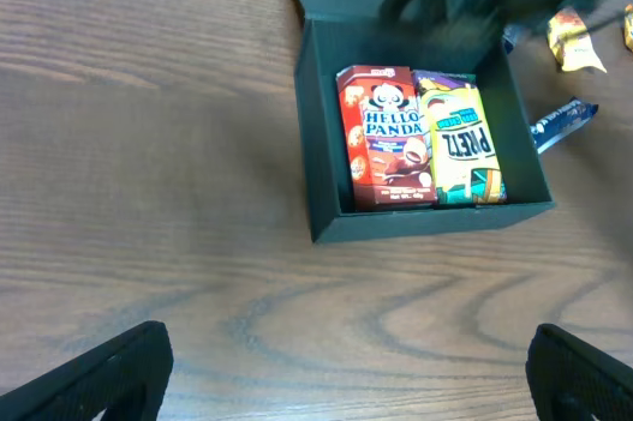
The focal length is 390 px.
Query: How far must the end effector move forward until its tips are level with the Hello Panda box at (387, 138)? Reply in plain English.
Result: 27.1 centimeters forward.
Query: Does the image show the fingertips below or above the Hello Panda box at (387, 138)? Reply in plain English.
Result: The fingertips appear below the Hello Panda box at (387, 138) in the image.
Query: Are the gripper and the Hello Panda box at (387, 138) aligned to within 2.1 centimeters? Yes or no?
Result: no
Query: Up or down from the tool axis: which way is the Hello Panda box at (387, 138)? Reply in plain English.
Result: It's down in the gripper's frame.
